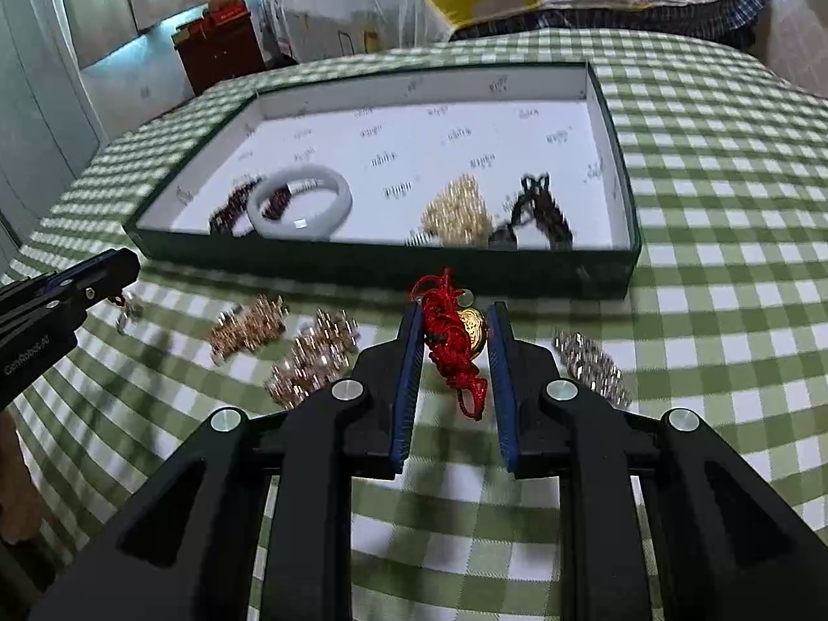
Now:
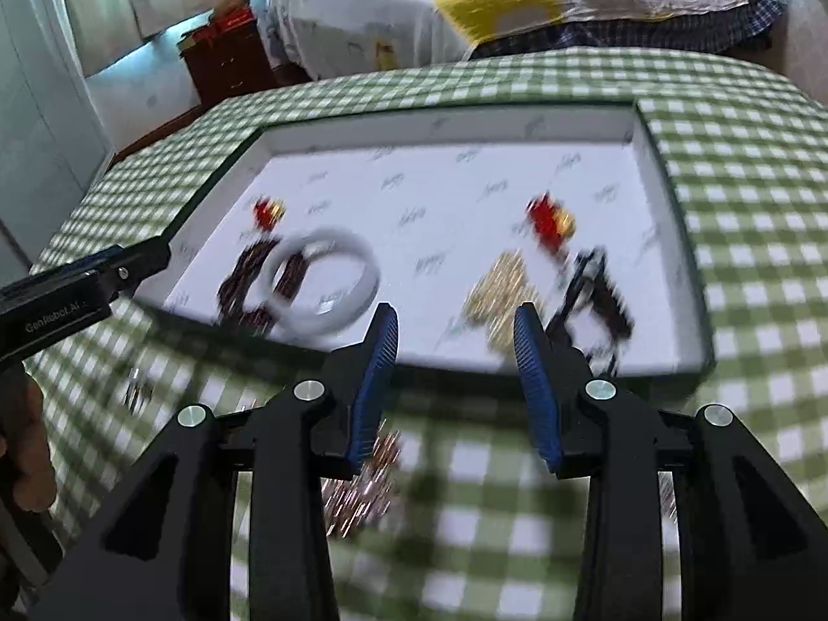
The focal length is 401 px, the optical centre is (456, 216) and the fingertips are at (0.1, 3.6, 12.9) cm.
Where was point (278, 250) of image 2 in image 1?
[265, 184]
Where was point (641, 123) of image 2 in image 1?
[592, 78]
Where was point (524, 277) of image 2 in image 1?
[477, 193]
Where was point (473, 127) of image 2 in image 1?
[444, 88]
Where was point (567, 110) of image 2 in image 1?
[528, 71]
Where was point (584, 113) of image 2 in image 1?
[543, 73]
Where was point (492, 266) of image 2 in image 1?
[449, 185]
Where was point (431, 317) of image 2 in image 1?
[395, 229]
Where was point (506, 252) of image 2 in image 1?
[462, 175]
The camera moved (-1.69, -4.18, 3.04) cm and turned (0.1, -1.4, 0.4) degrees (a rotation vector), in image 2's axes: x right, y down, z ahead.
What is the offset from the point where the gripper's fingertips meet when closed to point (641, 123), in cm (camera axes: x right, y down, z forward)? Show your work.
Same point in image 1: (592, 78)
Lens distortion: too large to triangulate
Estimated depth ≈ 25.0 cm
Right of the camera ≈ 12.7 cm
Down from the camera ≈ -6.4 cm
From the fingertips = (right, down, depth) - fingertips = (12.7, -6.4, 25.0) - (0.1, 3.6, 12.9) = (12.6, -10.0, 12.1) cm
Between the fingers? no
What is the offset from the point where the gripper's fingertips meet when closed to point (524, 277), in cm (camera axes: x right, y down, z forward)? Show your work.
Same point in image 1: (477, 193)
Lens distortion: small
Corrected for the turn = (477, 193) rotated by (-0.1, 1.4, -0.4) degrees = (487, 193)
Disparity in y = 193 - 277 = -84 px
Pixels from centre = 193 - 216 = -23 px
Depth = (focal length * move down - pixels from centre * move ahead) / disparity = (401 * (-4.18) - (-23) * 3.04) / (-84) = (-1676.18 - (-69.92)) / (-84) = -1606.26 / (-84) = 19.1 cm
Right of the camera = (x - centre x) * depth / focal length = (524 - 456) * 19.1 / 401 = 3.2 cm
Down from the camera = (y - centre y) * depth / focal length = (277 - 216) * 19.1 / 401 = 2.9 cm
From the fingertips = (right, down, depth) - fingertips = (3.2, 2.9, 19.1) - (0.1, 3.6, 12.9) = (3.1, -0.7, 6.2) cm
Between the fingers? no
